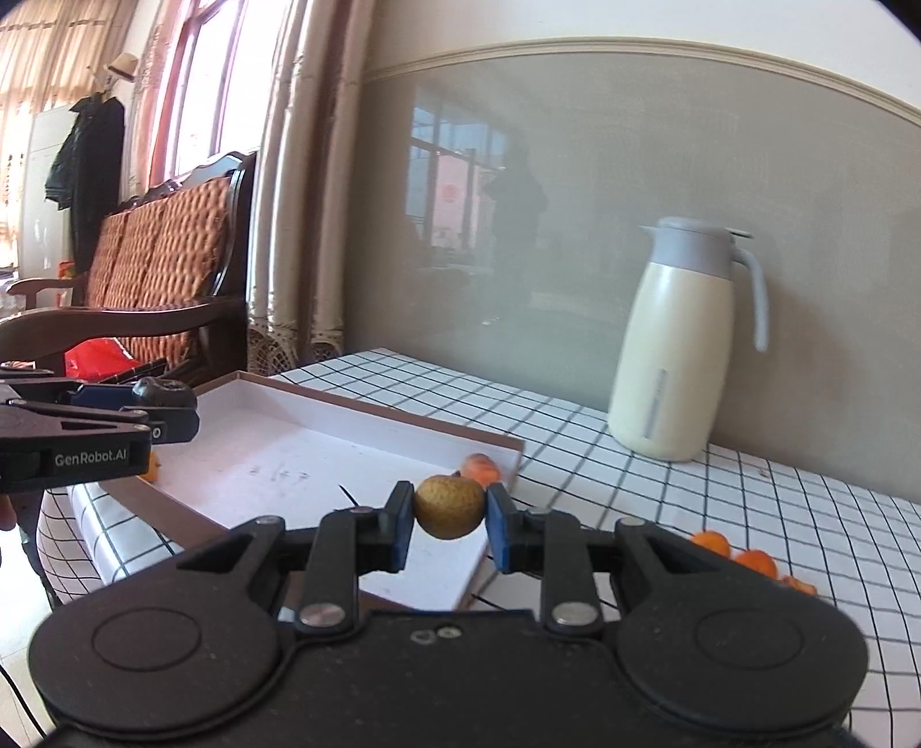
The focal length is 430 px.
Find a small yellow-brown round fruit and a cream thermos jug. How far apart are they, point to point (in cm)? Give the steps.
Small yellow-brown round fruit: at (449, 504), depth ≈ 13.0 cm
Cream thermos jug: at (669, 380), depth ≈ 42.2 cm
Gap in the image plane ≈ 24.2 cm
Depth gap = 42.2 - 13.0 = 29.2 cm
Distance = sqrt(gap in the image plane^2 + depth gap^2) = sqrt(24.2^2 + 29.2^2) = 37.9 cm
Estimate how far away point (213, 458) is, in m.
0.360
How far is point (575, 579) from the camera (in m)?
0.067
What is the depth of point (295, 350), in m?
0.769
